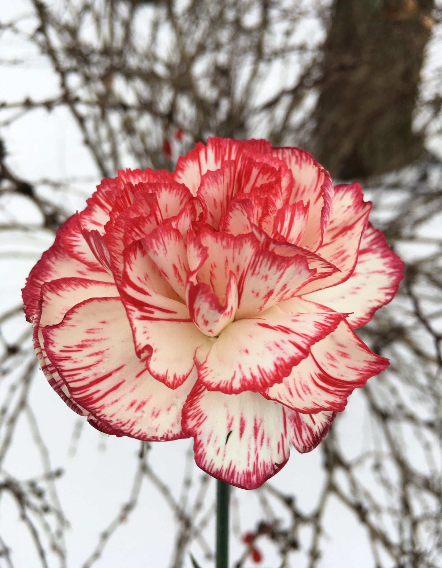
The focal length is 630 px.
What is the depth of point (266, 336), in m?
0.115
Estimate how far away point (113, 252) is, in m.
0.117
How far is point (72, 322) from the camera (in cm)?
11.5
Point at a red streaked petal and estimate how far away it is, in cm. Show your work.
Position in the image: (112, 372)
Edge pixels: (65, 317), (170, 438)
Size in the image = sqrt((170 - 65)^2 + (438 - 317)^2) = 160 px
True size ≈ 3.0 cm
Depth = focal length * true size / size in the image = 630 * 3.0 / 160 = 11.8 cm
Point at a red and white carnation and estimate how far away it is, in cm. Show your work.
Position in the image: (216, 305)
Edge pixels: (34, 345), (400, 263)
Size in the image = sqrt((400 - 34)^2 + (345 - 263)^2) = 375 px
True size ≈ 7.0 cm
Depth = focal length * true size / size in the image = 630 * 7.0 / 375 = 11.8 cm
